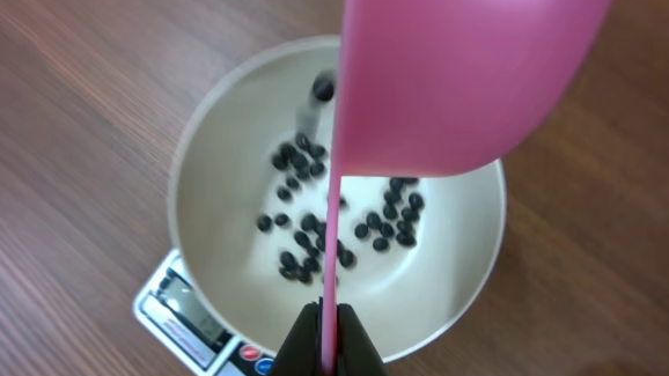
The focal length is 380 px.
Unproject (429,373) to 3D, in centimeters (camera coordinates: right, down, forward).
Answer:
(6.7, 13.0, 26.5)

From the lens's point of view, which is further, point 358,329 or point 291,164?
point 291,164

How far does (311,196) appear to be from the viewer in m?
0.250

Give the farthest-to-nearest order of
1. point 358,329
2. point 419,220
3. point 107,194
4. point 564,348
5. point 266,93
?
point 107,194
point 564,348
point 419,220
point 266,93
point 358,329

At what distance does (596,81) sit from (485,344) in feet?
0.732

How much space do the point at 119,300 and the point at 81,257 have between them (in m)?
0.048

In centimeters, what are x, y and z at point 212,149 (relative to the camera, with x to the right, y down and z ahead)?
(-6.9, -2.2, 21.1)

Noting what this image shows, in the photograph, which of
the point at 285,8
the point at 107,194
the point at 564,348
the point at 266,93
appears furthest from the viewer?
the point at 285,8

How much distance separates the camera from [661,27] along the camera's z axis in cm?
30.4

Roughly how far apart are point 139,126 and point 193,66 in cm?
6.8

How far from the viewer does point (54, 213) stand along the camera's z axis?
0.298 metres

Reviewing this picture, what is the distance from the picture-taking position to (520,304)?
0.886ft

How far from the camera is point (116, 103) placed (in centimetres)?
31.3

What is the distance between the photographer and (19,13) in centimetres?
33.5

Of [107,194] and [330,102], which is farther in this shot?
[107,194]

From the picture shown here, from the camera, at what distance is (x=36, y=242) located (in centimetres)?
29.5

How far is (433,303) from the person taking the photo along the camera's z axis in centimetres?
19.7

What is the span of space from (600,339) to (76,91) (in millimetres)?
453

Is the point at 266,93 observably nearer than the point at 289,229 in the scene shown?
Yes

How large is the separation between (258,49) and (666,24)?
1.097 ft

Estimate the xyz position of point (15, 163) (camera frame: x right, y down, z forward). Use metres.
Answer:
(-0.268, -0.021, 0.308)

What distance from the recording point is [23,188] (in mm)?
304

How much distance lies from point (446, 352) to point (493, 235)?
0.126 m
